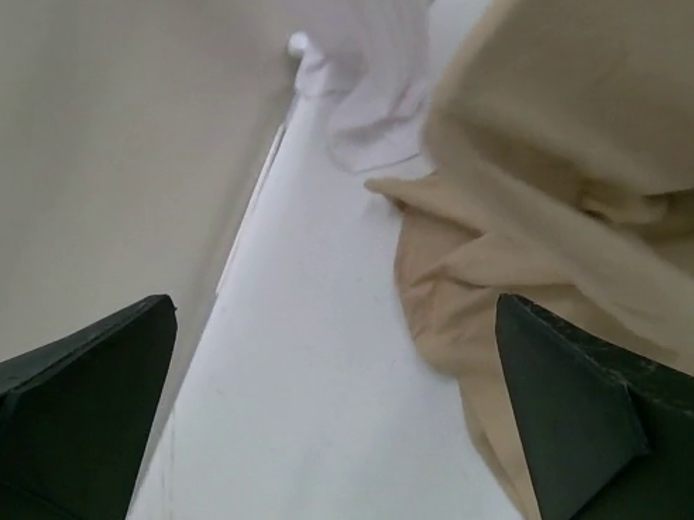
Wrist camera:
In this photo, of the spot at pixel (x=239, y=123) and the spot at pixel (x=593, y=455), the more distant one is the spot at pixel (x=239, y=123).
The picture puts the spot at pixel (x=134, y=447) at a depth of 0.13 metres.
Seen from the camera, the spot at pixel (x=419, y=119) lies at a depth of 0.59 metres.
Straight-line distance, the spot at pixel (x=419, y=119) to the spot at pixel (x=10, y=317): 0.47 metres.
